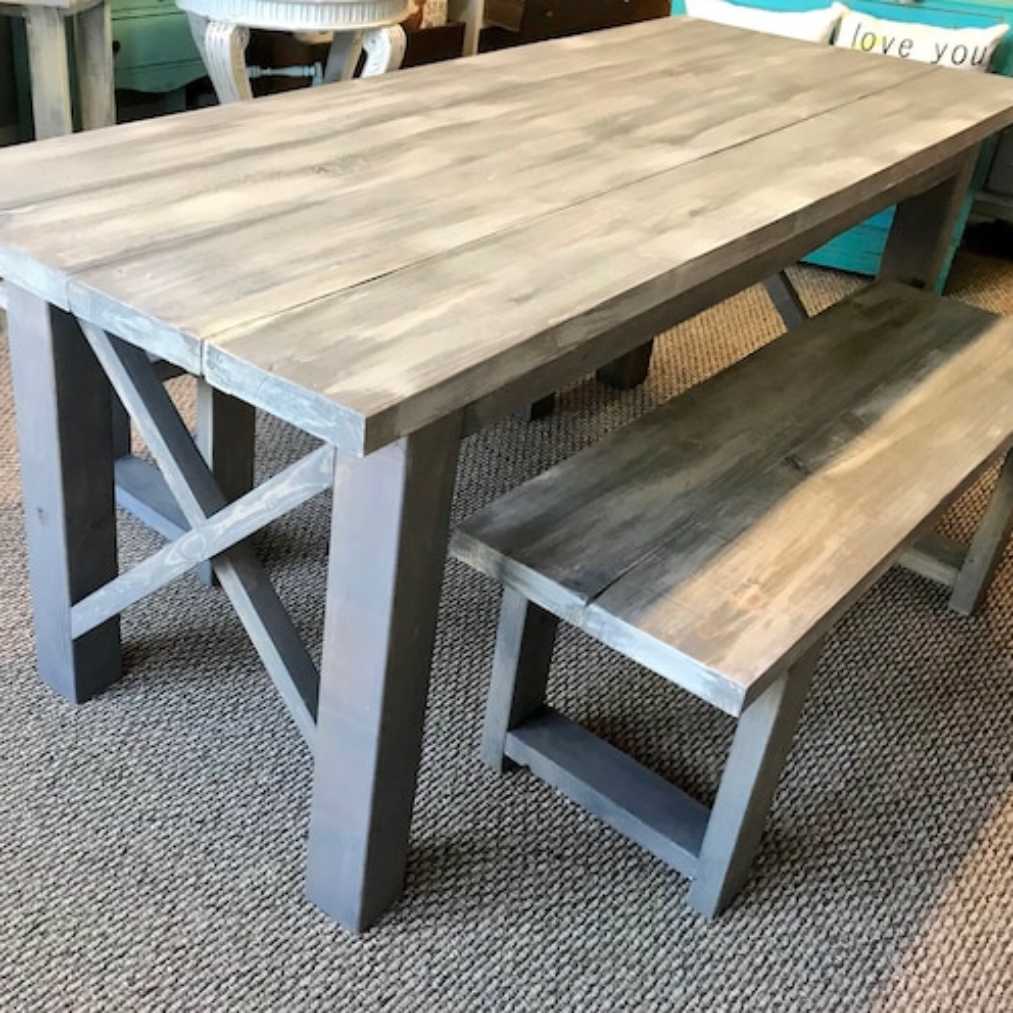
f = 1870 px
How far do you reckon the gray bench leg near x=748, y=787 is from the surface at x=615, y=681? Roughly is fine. 57 cm
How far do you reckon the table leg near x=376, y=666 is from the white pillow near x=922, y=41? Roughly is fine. 280 cm
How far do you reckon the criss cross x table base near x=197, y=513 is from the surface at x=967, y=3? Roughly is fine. 286 cm
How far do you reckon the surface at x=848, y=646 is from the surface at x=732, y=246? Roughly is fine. 96 cm
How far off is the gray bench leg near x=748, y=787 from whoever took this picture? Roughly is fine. 259 cm
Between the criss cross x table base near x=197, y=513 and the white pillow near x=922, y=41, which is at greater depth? the white pillow
